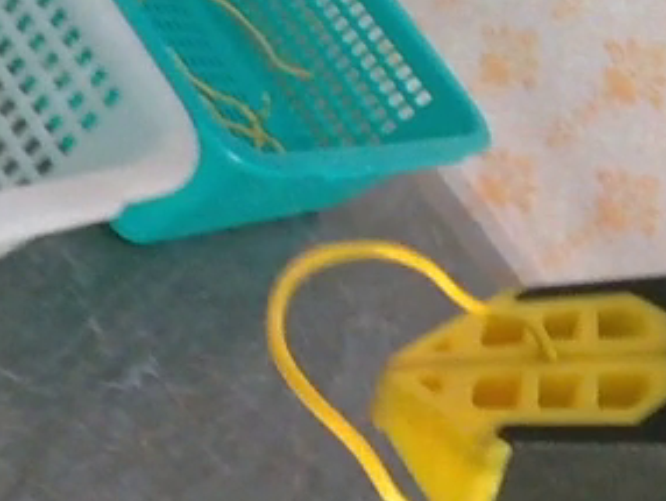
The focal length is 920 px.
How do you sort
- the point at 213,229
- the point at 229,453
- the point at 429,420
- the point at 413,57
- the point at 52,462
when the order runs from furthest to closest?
1. the point at 413,57
2. the point at 213,229
3. the point at 229,453
4. the point at 52,462
5. the point at 429,420

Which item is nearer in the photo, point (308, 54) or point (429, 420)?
point (429, 420)

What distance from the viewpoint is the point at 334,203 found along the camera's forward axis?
0.571 meters

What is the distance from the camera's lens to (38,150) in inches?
14.53

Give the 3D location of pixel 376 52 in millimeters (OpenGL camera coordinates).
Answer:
(26, 124, -588)

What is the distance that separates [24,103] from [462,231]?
0.415 m

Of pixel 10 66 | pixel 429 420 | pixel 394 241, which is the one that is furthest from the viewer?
pixel 394 241

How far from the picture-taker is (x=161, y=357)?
0.419 meters

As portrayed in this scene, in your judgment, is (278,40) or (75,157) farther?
(278,40)

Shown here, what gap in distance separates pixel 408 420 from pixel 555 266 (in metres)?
0.554

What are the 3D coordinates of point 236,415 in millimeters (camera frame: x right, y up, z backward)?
(-46, -78, -428)

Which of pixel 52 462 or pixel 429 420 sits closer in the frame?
pixel 429 420

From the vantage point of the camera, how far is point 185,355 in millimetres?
430

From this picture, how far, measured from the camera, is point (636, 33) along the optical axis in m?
0.673

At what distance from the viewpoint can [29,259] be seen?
399mm

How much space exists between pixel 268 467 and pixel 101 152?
166 mm

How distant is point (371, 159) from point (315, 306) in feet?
0.391

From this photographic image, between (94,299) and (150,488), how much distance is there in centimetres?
9.3

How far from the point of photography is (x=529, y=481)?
182mm

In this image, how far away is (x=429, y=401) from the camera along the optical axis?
0.194 meters

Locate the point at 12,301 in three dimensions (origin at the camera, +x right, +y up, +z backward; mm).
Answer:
(-136, -22, -378)

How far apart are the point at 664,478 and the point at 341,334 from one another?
1.164 feet

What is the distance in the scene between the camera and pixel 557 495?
0.182 meters
